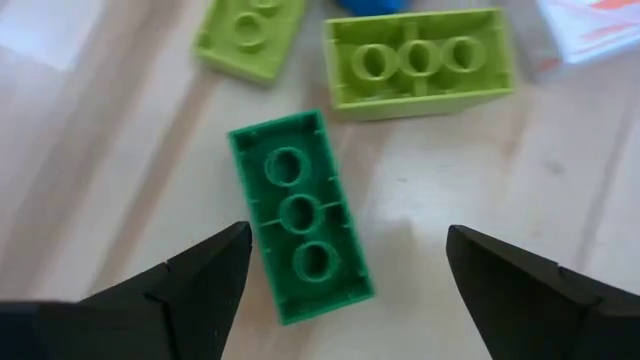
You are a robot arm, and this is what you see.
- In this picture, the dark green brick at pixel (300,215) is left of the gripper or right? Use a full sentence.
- To reach the dark green brick at pixel (300,215), the hand has to go left.
